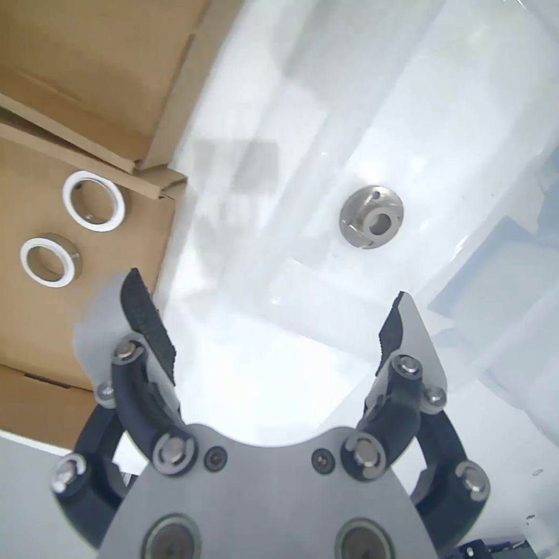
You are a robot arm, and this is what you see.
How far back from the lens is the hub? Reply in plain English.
The camera's distance to the hub comes out to 206 mm.
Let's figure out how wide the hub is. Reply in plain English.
The span of the hub from edge to edge is 58 mm.
